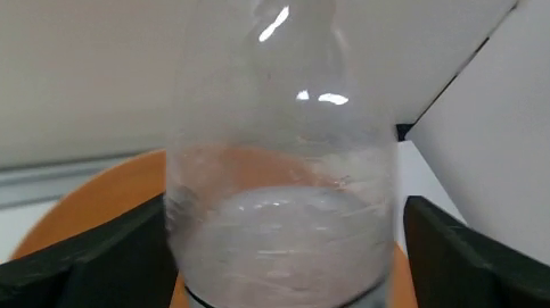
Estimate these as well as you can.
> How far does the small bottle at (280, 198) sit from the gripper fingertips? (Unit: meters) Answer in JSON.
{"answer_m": 0.035}
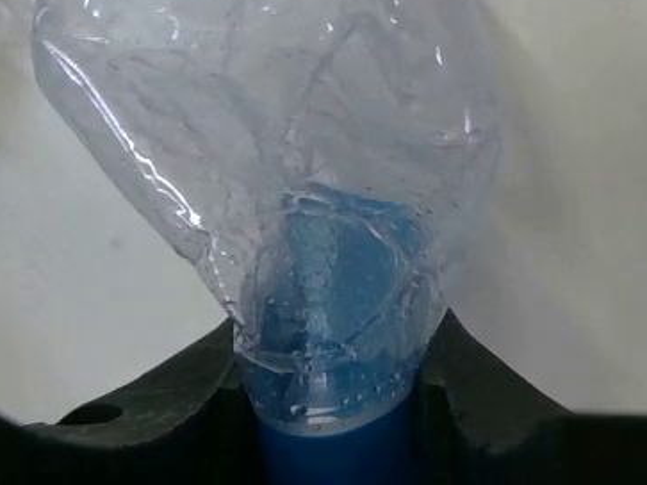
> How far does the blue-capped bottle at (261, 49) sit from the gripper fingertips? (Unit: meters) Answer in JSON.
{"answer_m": 0.070}
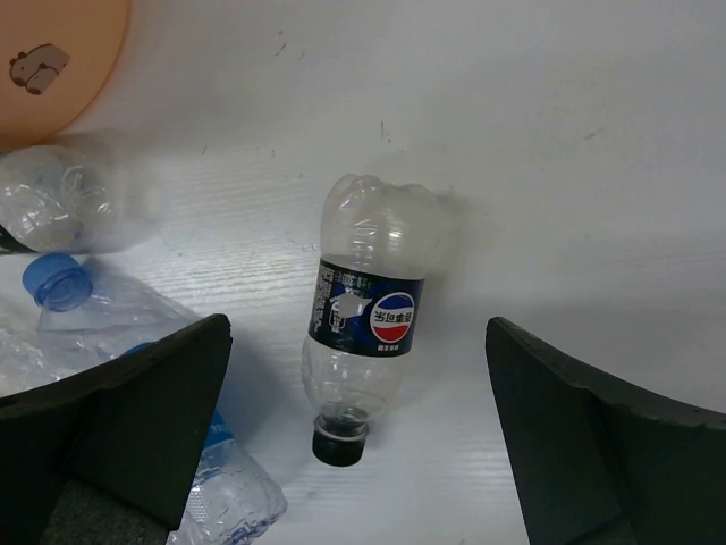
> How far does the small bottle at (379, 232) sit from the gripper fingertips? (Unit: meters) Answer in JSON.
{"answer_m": 0.078}
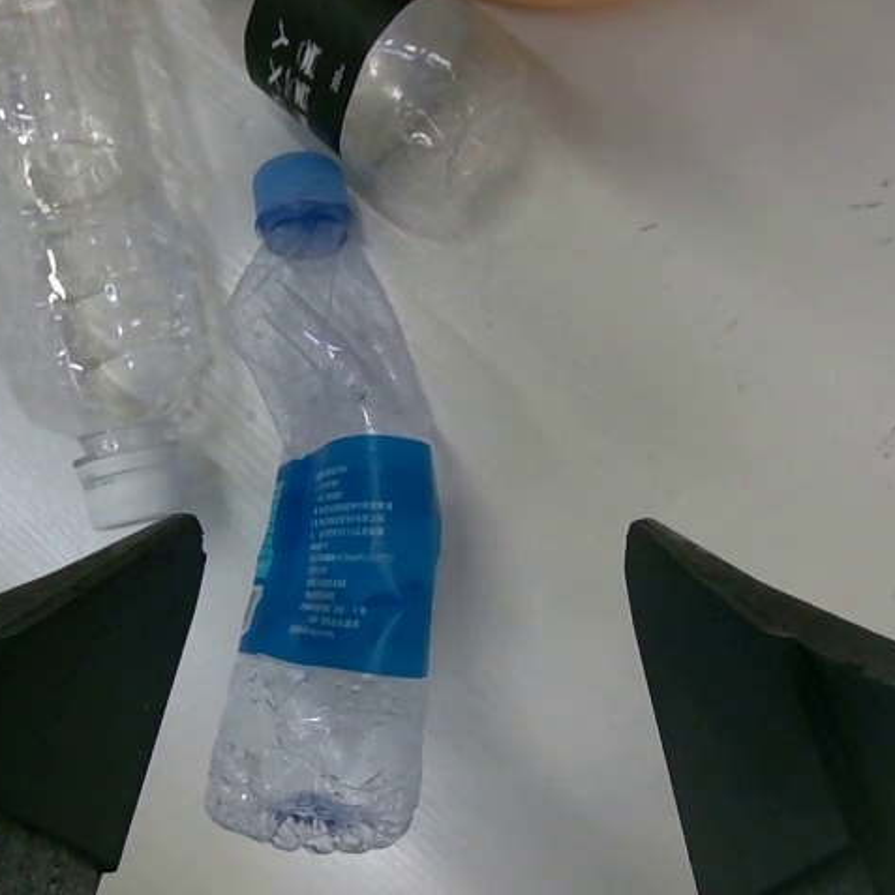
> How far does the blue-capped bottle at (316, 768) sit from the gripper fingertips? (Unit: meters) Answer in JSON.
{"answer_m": 0.085}
